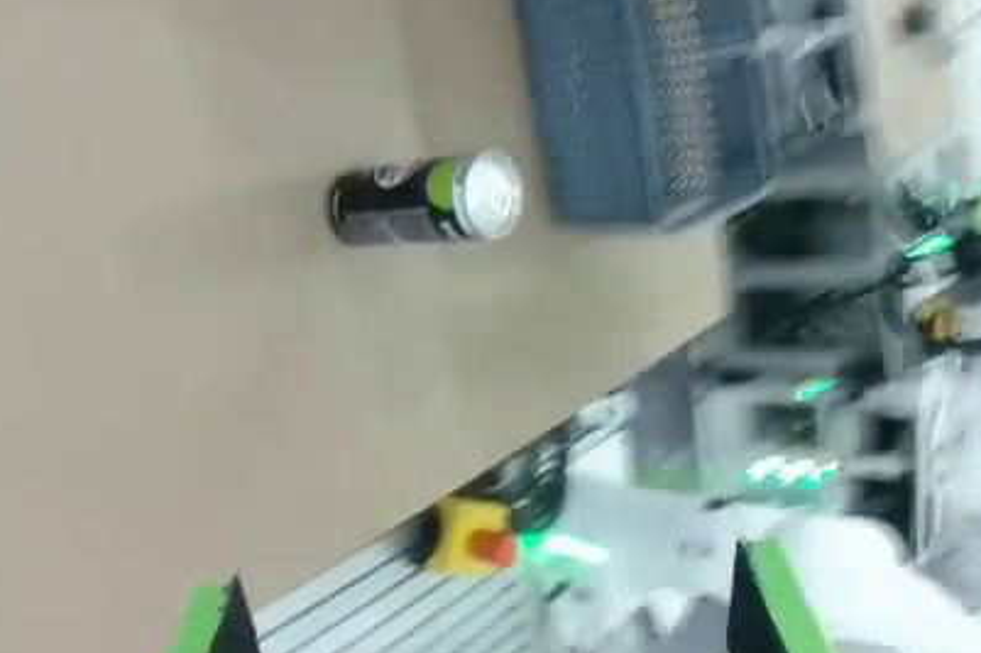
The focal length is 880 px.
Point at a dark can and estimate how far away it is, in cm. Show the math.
Location: (456, 196)
Edge pixels: (422, 161), (429, 241)
Apparent size = sqrt((429 - 422)^2 + (241 - 161)^2) = 80 px
True size ≈ 5.2 cm
Depth = focal length * true size / apparent size = 880 * 5.2 / 80 = 57.2 cm
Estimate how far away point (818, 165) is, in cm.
275.7
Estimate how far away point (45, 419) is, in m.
0.48
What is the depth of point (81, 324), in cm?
49.3
